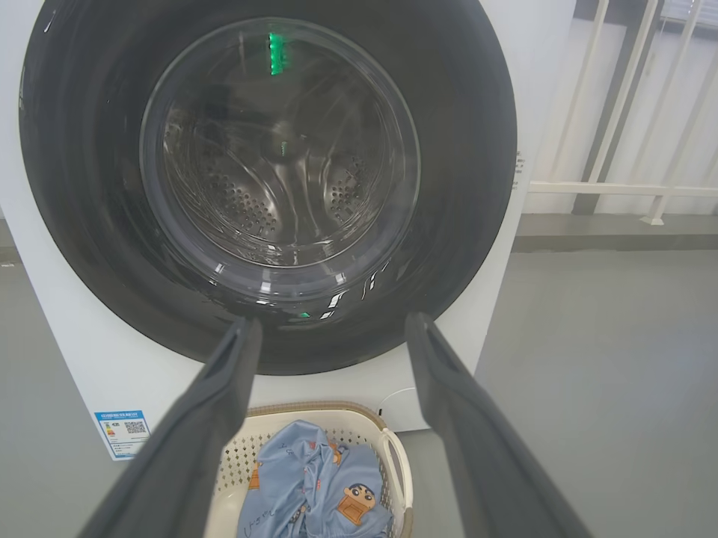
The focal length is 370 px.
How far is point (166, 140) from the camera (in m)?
0.364
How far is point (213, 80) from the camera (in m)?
0.346
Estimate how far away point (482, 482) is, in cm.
6.1
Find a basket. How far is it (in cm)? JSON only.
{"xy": [355, 427], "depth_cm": 51.3}
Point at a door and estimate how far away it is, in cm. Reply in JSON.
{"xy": [89, 186], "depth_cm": 34.0}
